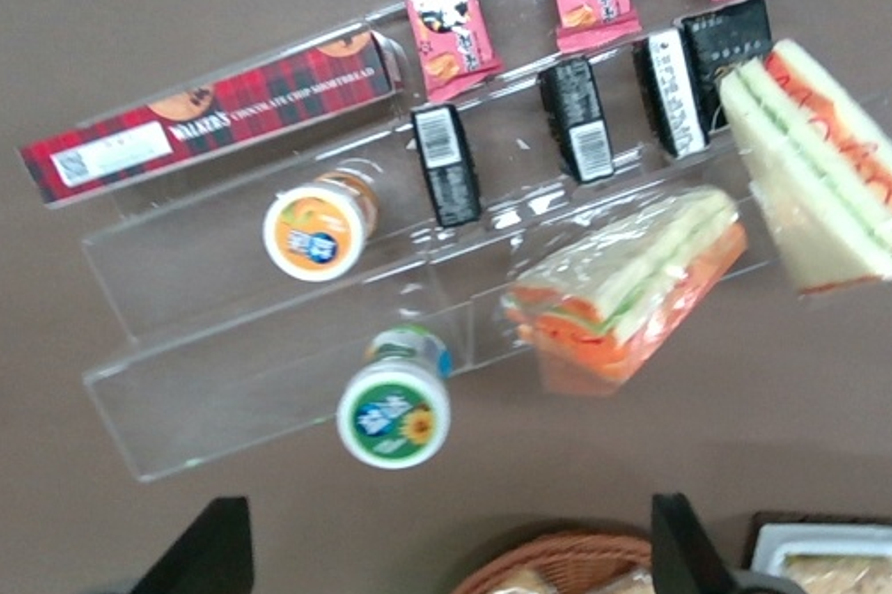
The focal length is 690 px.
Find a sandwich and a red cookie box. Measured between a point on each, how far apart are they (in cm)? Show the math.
Sandwich: at (853, 217), depth ≈ 32.5 cm
Red cookie box: at (309, 84), depth ≈ 42.3 cm
Difference in the image plane ≈ 30.1 cm
Depth difference = 42.3 − 32.5 = 9.8 cm
Distance = √(difference in the image plane² + depth difference²) = √(30.1² + 9.8²) = 31.7 cm
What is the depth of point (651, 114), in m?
0.426
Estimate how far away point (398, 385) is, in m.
0.342
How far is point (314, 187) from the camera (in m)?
0.381
